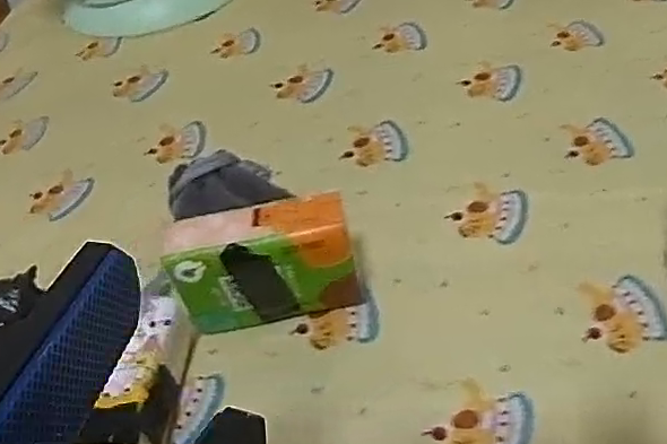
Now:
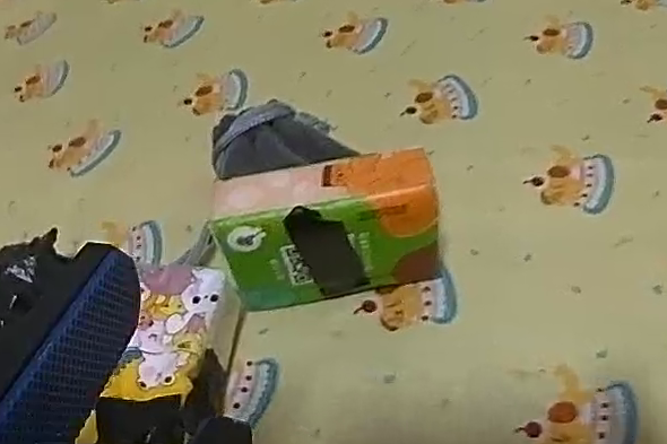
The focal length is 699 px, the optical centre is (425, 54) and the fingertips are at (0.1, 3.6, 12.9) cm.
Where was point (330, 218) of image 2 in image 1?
[258, 253]
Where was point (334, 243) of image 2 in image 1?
[265, 274]
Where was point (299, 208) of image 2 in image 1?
[231, 245]
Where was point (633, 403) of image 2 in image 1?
[530, 412]
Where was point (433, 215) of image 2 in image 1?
[347, 249]
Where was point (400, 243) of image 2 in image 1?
[321, 273]
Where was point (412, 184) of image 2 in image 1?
[326, 223]
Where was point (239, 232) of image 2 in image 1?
[183, 266]
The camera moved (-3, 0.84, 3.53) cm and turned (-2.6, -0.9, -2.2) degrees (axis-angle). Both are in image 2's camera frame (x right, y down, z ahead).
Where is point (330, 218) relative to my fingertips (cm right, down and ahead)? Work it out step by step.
In image 1: (258, 253)
Lens distortion: too large to triangulate
Depth ≈ 20.9 cm
Right of the camera = (x − centre x) × depth / focal length = (330 − 425) × 20.9 / 699 = -2.8 cm
Down from the camera = (y − centre y) × depth / focal length = (218 − 54) × 20.9 / 699 = 4.9 cm
From the fingertips = (right, down, depth) − fingertips = (-2.8, 4.9, 20.9) − (0.1, 3.6, 12.9) = (-2.9, 1.3, 8.0) cm
Between the fingers? no
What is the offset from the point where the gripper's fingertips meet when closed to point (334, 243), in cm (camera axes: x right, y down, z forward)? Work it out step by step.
In image 1: (265, 274)
Lens distortion: too large to triangulate
Depth ≈ 21.6 cm
Right of the camera ≈ -2.9 cm
Down from the camera ≈ 6.0 cm
From the fingertips = (right, down, depth) − fingertips = (-2.9, 6.0, 21.6) − (0.1, 3.6, 12.9) = (-3.0, 2.4, 8.7) cm
Between the fingers? no
